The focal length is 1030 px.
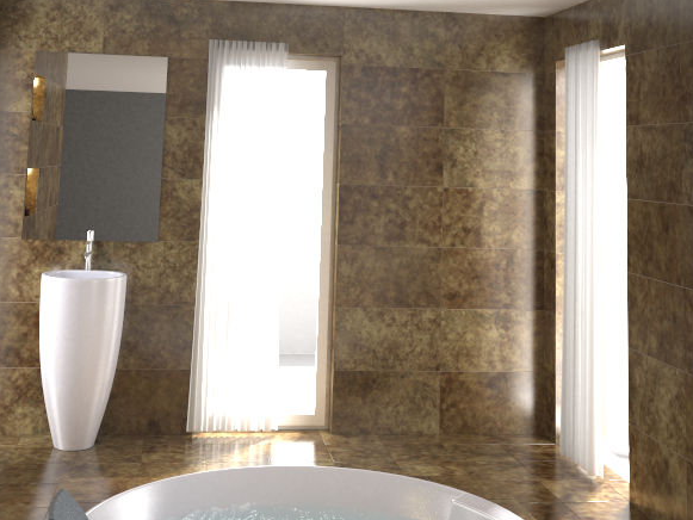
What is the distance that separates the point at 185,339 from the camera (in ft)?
20.3

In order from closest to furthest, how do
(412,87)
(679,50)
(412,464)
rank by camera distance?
(679,50) < (412,464) < (412,87)

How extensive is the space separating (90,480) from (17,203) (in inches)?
70.2

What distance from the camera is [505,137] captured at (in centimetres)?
636

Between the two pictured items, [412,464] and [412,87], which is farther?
[412,87]

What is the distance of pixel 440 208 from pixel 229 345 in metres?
1.47

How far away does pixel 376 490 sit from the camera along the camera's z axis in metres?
4.89

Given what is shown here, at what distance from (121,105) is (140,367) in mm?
1493

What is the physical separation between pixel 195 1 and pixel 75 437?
2.48 m

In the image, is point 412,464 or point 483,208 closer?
point 412,464

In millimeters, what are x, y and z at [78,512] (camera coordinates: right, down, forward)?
(-986, 895, 4090)

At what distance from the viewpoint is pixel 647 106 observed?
195 inches

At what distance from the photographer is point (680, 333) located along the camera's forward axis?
4760mm

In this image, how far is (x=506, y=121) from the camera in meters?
6.35

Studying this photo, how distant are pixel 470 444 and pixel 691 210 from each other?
2.23 meters

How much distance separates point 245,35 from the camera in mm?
6055

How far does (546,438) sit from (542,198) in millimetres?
1378

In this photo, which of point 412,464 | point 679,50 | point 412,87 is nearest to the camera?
point 679,50

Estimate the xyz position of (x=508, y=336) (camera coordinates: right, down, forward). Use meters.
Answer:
(0.97, 0.43, 6.48)

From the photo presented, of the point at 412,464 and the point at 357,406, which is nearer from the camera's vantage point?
the point at 412,464

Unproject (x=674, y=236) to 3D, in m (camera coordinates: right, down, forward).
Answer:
(1.47, -0.11, 4.76)

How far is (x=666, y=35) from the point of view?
4724 mm

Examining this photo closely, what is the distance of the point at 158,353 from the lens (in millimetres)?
6166
